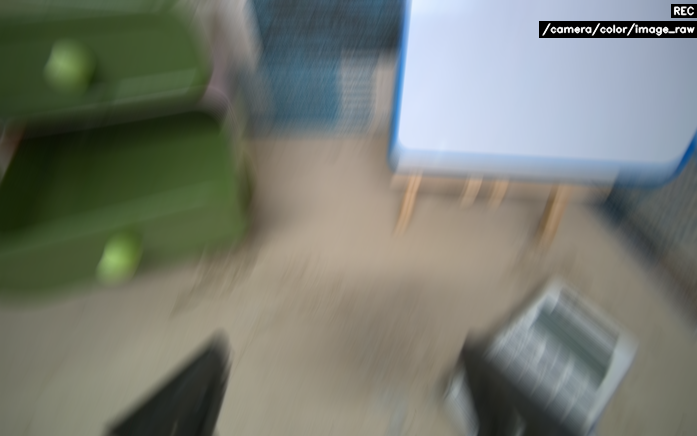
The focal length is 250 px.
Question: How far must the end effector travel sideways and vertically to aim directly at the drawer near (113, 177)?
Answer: Aligning the claw with the drawer near (113, 177) in the gripper frame takes 26.2 cm to the left and 0.1 cm up.

